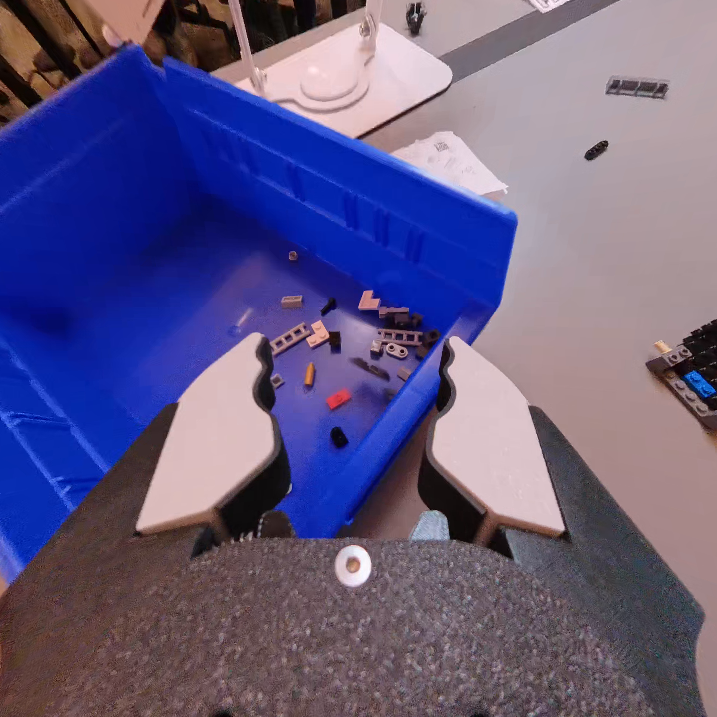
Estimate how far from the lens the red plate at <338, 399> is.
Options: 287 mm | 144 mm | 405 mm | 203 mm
203 mm
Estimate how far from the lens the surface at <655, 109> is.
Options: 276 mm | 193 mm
276 mm
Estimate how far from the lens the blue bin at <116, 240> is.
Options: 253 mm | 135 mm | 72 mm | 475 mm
253 mm
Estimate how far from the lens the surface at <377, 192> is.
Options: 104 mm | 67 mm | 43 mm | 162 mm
162 mm
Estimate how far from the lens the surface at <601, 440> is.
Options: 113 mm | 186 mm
186 mm
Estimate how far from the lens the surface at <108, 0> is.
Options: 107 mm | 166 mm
166 mm
